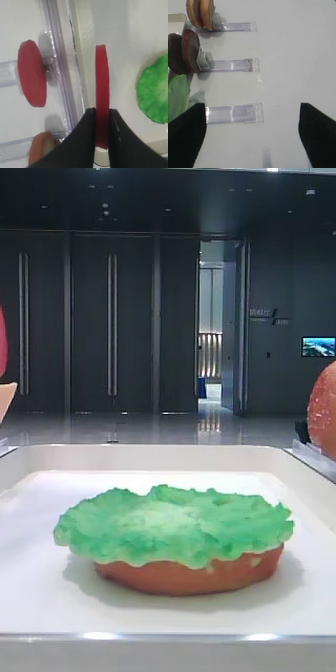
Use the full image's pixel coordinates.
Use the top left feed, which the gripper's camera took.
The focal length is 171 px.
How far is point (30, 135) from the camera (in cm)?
27.6
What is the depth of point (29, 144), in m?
0.28
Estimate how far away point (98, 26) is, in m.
0.24
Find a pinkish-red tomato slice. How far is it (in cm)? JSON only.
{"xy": [102, 84], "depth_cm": 10.7}
